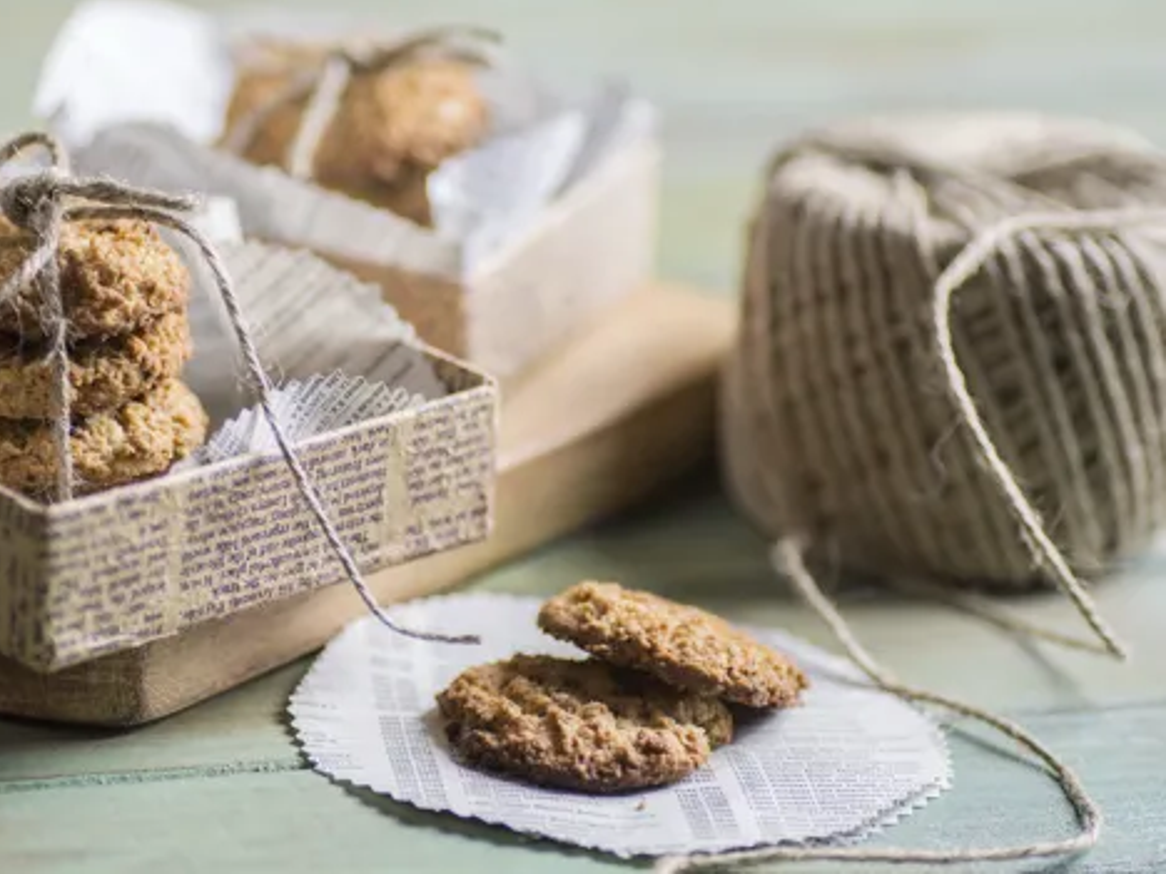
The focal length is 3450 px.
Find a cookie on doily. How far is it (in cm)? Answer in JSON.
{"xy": [579, 723], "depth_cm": 66.9}
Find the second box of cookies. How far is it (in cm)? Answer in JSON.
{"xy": [379, 158], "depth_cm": 85.3}
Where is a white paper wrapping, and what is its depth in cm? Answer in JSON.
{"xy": [267, 282], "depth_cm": 73.3}
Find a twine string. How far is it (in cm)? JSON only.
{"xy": [170, 212], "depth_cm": 65.4}
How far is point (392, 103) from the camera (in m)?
0.859
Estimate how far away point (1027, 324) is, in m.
0.740
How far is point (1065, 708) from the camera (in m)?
0.725
